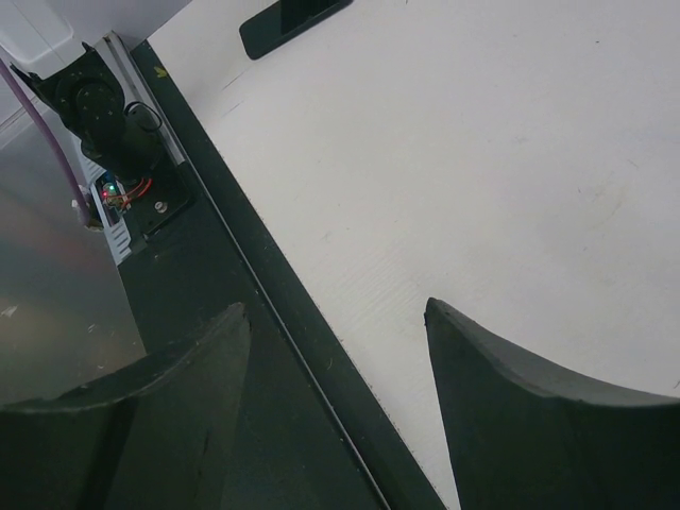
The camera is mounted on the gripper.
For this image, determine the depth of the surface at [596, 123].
Its depth is about 33.4 cm.
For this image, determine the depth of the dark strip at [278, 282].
Its depth is about 38.5 cm.
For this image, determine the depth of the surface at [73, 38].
Its depth is about 36.4 cm.
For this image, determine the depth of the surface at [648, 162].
Its depth is about 31.0 cm.
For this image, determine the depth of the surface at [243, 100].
Its depth is about 49.0 cm.
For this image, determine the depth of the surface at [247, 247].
Its depth is about 41.3 cm.
